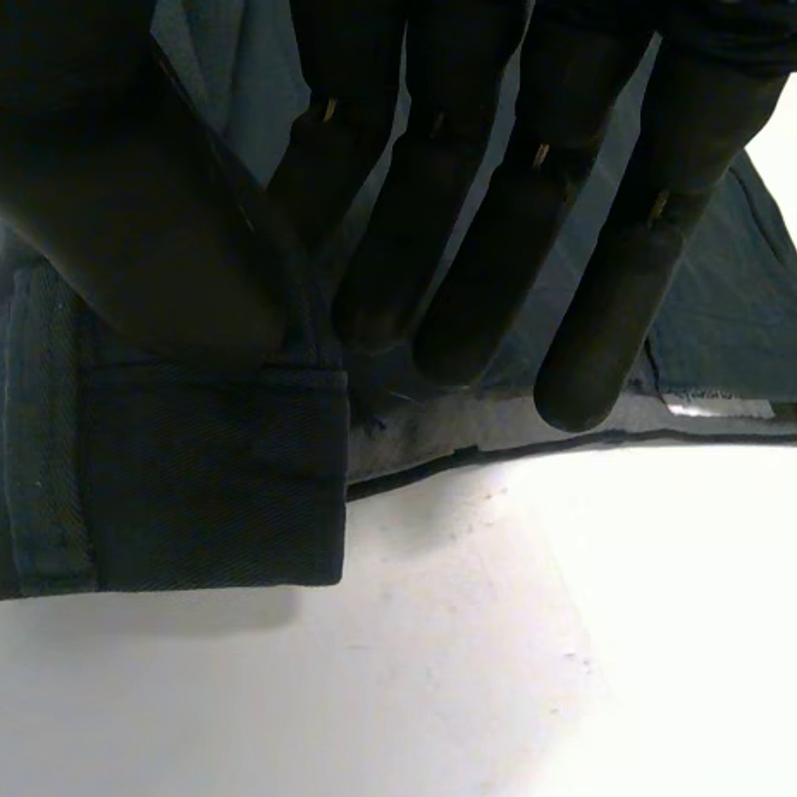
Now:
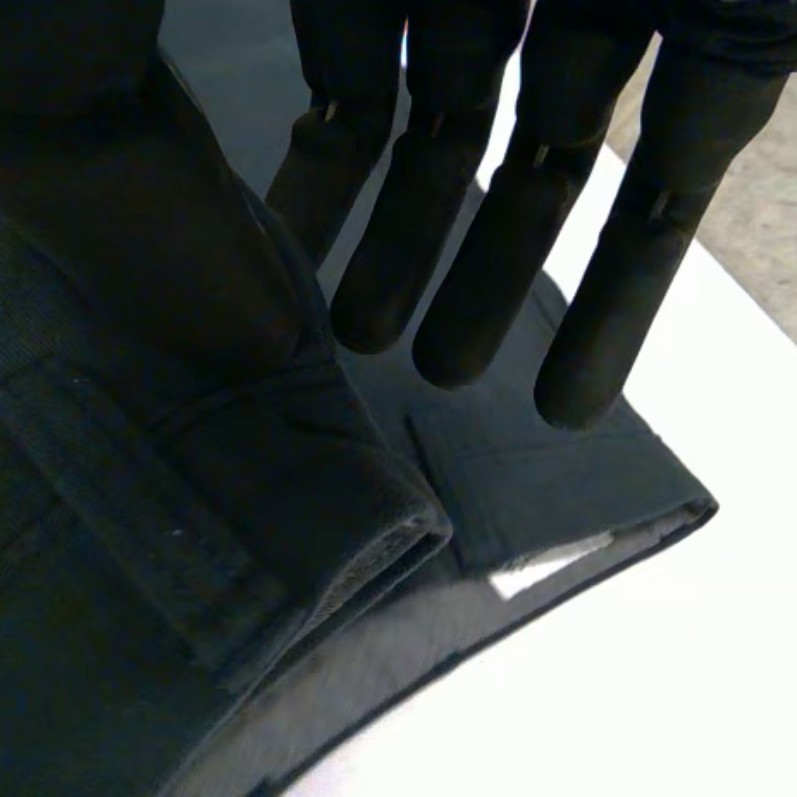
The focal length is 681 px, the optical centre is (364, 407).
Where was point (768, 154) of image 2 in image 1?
out of view
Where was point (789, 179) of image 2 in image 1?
out of view
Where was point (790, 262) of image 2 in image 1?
out of view
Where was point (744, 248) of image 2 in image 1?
out of view
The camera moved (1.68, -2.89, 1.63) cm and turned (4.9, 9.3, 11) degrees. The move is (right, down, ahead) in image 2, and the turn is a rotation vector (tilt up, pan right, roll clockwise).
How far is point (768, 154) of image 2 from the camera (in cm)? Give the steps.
Same point in image 1: out of view, so can't triangulate
Depth by eye ≈ 55.2 cm
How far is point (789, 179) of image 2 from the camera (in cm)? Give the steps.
Same point in image 1: out of view, so can't triangulate
Depth by eye ≈ 54.6 cm
